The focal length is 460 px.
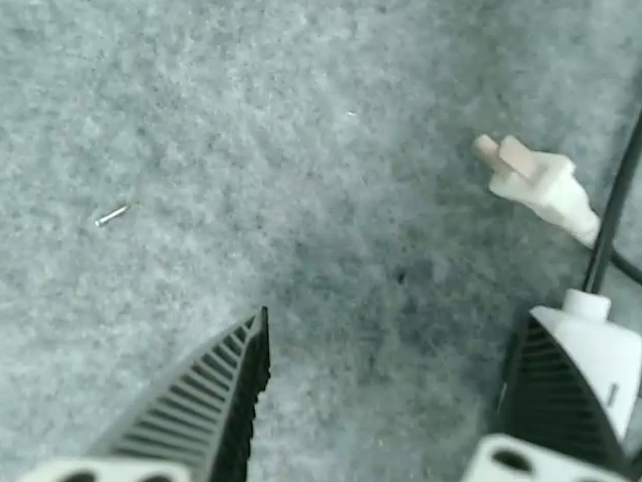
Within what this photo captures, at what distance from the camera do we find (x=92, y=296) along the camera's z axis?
0.436 ft

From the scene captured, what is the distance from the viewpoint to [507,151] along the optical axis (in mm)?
124

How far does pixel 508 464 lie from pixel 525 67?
4.52 inches

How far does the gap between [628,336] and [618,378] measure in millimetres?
12

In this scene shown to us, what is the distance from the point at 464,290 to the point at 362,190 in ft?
0.148

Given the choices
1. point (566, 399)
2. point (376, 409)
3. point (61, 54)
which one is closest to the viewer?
point (566, 399)

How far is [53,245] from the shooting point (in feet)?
0.427

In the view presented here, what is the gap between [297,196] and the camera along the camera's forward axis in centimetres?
13.6

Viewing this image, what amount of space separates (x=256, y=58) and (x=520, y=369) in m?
0.104

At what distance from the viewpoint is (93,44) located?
0.126m

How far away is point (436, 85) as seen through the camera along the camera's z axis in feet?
0.452

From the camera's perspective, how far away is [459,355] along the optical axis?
0.147 m

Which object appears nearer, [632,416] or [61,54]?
[61,54]

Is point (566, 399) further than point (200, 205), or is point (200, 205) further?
point (200, 205)

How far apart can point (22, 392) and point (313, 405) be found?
0.085 meters

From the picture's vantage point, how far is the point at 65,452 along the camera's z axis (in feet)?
0.447

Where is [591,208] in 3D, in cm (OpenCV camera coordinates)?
(8.4, -1.0, 14.6)

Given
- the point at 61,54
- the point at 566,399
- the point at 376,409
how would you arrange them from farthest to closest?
the point at 376,409
the point at 61,54
the point at 566,399

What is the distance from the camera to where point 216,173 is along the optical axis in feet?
0.437

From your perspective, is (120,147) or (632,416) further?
(632,416)

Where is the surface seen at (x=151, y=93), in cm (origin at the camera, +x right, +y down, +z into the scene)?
(-4.7, -4.1, 12.9)

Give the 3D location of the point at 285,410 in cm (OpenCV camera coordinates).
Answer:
(-1.1, 5.2, 14.3)

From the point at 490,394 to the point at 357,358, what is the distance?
0.045m
